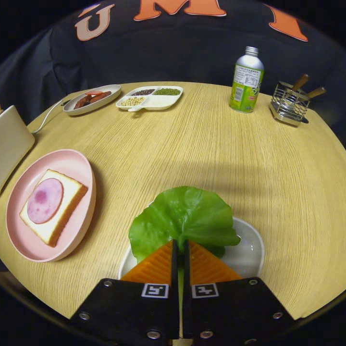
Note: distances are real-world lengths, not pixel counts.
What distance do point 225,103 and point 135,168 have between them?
291 millimetres

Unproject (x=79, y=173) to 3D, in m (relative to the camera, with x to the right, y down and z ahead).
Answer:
(-0.147, 0.000, 0.215)

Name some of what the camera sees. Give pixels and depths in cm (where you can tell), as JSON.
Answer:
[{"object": "wooden table", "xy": [254, 163], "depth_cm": 22.2}, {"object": "pink plate", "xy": [29, 240]}, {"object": "white tray", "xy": [247, 250], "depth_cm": 13.7}, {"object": "small oval dish", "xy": [92, 99], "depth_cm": 40.6}, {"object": "green bottle", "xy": [247, 81], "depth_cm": 24.6}, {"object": "leafy greens", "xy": [185, 219], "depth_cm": 14.1}]

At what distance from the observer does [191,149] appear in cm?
24.7

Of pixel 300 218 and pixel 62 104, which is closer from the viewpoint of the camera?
pixel 300 218

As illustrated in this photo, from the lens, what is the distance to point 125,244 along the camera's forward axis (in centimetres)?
15.8

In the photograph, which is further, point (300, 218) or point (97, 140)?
point (97, 140)

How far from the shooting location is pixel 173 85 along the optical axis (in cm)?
44.8

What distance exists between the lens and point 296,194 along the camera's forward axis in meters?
0.181

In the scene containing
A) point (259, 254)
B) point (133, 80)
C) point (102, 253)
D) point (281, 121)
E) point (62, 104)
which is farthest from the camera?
point (133, 80)

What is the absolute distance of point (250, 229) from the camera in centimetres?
14.6

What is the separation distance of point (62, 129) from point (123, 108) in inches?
7.65

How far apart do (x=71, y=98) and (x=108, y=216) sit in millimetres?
711

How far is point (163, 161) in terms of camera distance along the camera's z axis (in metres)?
0.236

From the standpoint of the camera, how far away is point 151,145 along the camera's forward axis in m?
0.260

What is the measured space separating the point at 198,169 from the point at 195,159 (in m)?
0.022

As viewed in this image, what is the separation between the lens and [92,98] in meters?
0.412

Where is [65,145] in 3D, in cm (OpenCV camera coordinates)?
(-24.4, -7.3, 29.3)
